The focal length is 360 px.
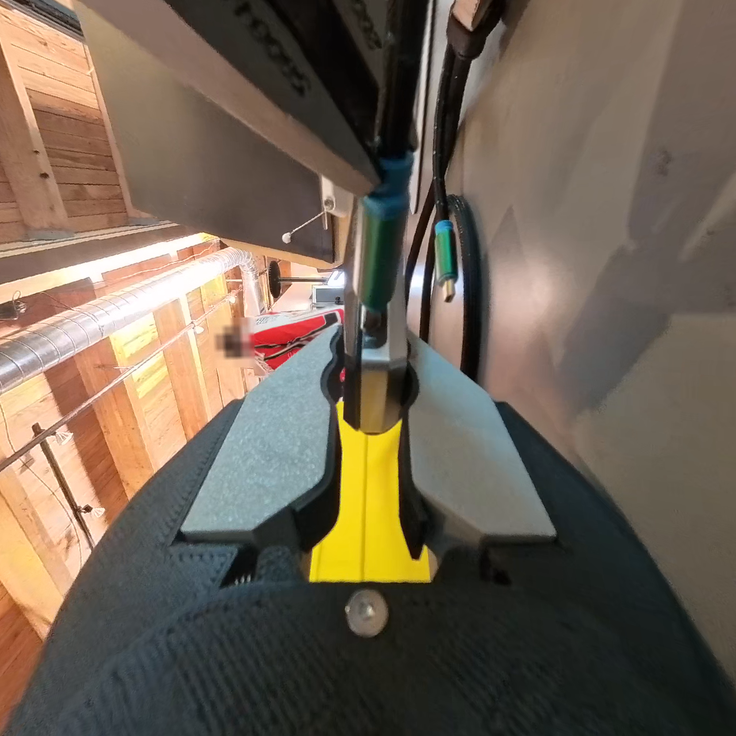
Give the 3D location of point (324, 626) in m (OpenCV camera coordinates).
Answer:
(-0.006, 0.035, 0.049)

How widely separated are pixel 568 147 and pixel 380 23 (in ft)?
0.176

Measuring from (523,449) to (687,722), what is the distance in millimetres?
45

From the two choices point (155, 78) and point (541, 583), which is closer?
point (541, 583)

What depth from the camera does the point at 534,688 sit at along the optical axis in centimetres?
4.3

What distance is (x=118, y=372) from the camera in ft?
10.642

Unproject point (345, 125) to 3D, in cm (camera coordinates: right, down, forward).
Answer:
(-0.4, -4.2, 6.2)

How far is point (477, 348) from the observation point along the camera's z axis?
0.160 m

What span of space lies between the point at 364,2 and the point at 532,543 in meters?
0.102

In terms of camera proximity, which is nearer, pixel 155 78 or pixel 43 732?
pixel 43 732

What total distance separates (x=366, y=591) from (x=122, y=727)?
31 millimetres

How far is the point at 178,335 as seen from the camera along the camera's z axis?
3.834 m

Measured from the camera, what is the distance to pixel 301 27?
62mm

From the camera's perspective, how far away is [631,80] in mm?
66

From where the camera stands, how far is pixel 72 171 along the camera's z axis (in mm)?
3131

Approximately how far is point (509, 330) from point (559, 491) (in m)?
0.066

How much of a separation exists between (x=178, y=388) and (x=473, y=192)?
5256 millimetres

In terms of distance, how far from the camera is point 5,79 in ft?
7.648

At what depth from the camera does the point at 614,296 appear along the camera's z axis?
0.232 feet

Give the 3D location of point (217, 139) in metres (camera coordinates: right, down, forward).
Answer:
(-0.171, -0.261, 0.407)

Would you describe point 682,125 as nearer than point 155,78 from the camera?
Yes
